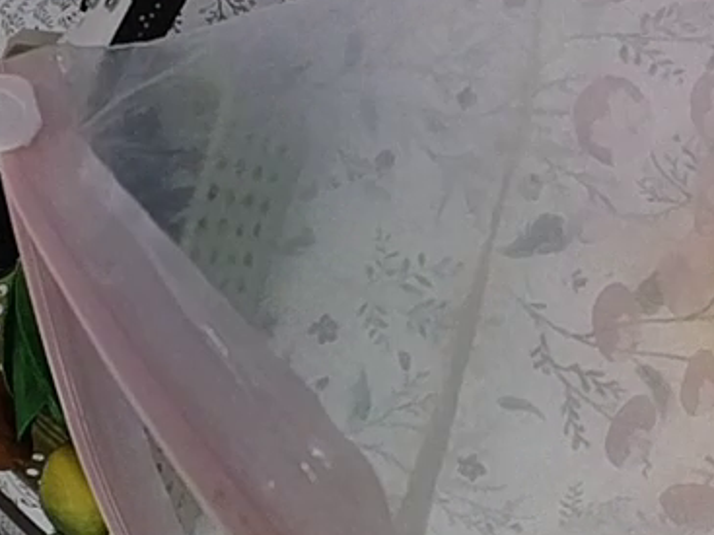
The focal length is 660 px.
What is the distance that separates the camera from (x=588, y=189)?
0.284 m

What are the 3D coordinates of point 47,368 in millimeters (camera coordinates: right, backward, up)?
(-181, -358, -60)

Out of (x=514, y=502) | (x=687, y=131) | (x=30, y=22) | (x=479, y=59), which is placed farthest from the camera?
(x=30, y=22)

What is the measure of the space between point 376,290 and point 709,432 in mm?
165

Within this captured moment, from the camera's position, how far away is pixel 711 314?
25.5 cm

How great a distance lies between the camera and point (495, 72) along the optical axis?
0.305 metres

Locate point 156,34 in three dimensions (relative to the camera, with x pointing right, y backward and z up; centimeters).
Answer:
(-9.1, -27.9, 10.5)

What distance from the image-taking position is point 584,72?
287mm

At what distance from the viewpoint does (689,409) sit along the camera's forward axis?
0.255 meters

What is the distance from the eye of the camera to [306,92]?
13.08 inches

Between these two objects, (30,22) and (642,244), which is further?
(30,22)

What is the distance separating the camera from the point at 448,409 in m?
0.300

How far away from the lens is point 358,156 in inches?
12.69

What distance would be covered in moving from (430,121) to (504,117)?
36mm

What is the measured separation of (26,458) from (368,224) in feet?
0.875

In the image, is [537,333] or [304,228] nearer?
[537,333]

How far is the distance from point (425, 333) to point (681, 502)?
14.1cm

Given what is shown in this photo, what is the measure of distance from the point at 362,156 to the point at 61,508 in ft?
0.855

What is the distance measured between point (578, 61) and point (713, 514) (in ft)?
0.701

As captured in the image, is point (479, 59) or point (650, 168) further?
point (479, 59)

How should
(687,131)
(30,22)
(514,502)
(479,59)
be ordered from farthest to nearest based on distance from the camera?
(30,22), (479,59), (514,502), (687,131)

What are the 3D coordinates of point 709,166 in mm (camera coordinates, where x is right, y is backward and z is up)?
(154, -260, 43)

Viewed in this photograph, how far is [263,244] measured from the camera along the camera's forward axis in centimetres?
32.0
